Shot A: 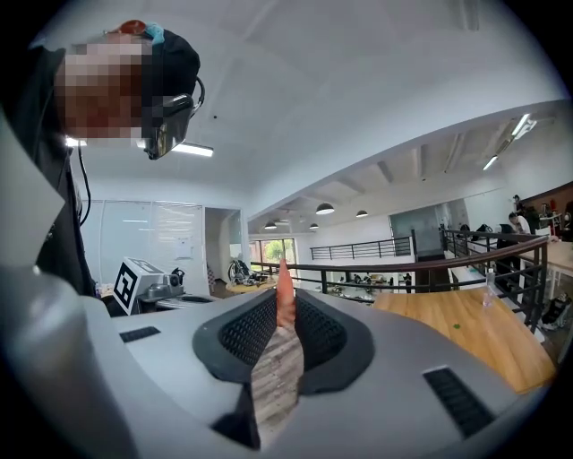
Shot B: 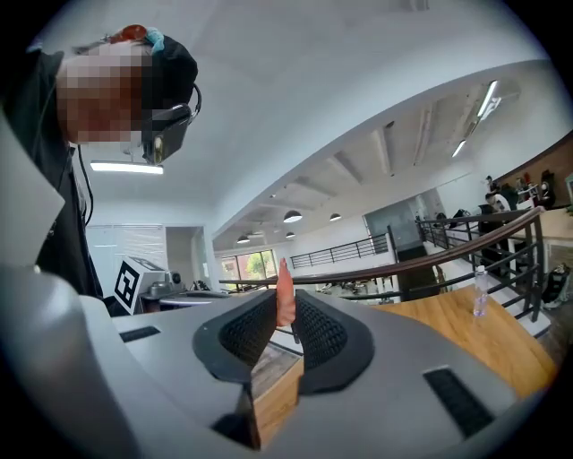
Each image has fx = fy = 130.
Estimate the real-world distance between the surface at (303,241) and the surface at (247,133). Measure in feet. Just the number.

19.7

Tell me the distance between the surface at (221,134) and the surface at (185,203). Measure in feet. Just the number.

5.4

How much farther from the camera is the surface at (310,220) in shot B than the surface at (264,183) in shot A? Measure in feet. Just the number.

13.3

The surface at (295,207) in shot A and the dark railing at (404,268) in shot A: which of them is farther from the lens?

surface at (295,207) in shot A

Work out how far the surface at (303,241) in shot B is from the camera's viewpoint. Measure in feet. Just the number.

23.9

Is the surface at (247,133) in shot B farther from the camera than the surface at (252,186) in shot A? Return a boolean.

false

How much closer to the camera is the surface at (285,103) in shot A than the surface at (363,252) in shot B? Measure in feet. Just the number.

11.6

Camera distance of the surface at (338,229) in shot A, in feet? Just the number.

22.1

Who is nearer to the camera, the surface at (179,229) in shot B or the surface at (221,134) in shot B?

surface at (221,134) in shot B

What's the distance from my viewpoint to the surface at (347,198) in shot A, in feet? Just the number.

18.9

